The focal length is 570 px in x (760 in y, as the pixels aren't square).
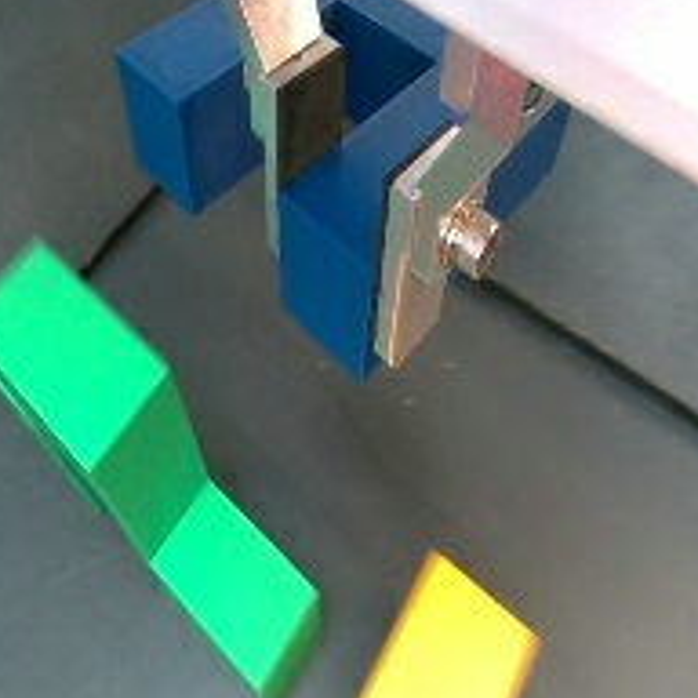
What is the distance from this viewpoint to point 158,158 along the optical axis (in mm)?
185

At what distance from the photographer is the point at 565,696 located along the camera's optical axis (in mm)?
214

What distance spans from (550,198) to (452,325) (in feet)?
0.206

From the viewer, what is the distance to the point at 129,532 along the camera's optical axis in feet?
0.561

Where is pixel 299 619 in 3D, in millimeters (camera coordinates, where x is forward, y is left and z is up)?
(181, 16, -66)

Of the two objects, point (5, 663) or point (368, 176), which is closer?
point (368, 176)

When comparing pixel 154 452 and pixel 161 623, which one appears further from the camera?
pixel 161 623

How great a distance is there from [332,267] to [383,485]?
0.124 meters

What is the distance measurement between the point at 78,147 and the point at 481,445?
230mm

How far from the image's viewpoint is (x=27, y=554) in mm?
232

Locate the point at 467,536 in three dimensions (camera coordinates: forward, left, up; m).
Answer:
(0.240, -0.049, -0.059)

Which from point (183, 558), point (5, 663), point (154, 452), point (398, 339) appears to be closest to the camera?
point (398, 339)

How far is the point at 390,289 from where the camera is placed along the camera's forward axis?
128mm

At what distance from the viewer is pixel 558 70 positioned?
72 mm

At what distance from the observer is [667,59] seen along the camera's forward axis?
0.211 ft

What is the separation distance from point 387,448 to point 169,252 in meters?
0.144

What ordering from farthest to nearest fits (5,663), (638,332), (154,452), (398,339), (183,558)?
(638,332) → (5,663) → (183,558) → (154,452) → (398,339)

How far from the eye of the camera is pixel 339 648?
21.9 centimetres

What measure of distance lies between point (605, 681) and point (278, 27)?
0.206 m

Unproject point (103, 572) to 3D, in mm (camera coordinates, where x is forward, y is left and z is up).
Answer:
(229, 103, -71)

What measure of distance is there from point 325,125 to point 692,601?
202mm

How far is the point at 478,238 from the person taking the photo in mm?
117

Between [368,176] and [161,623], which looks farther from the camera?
[161,623]
